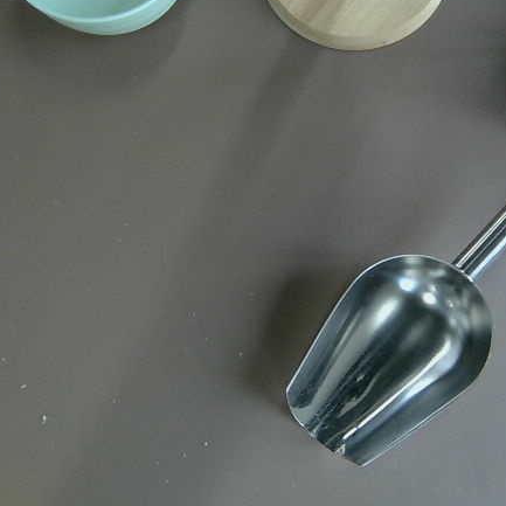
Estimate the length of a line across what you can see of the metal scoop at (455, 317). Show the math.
Real size ≈ 8.1 cm
Edges: (396, 257), (489, 351)
Size in the image = √((489 - 396)² + (351 - 257)²) = 132 px
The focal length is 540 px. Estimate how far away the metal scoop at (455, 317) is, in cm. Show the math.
Depth = focal length · real size / size in the image = 540 · 8.1 / 132 = 33.1 cm
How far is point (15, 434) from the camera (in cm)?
37.0
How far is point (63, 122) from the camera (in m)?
0.410
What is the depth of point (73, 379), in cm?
37.6
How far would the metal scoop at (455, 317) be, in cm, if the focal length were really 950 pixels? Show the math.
Depth = focal length · real size / size in the image = 950 · 8.1 / 132 = 58.3 cm
